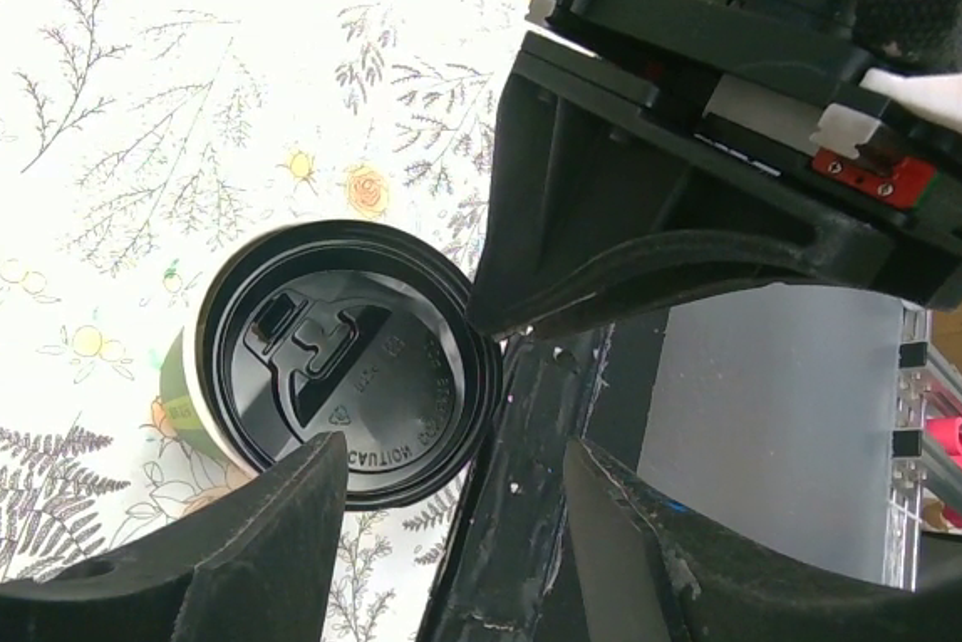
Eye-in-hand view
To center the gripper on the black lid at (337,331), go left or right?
left

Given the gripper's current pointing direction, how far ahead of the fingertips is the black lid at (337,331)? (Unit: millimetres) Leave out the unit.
62

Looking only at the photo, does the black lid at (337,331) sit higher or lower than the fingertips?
higher

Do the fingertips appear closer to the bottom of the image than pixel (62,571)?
no

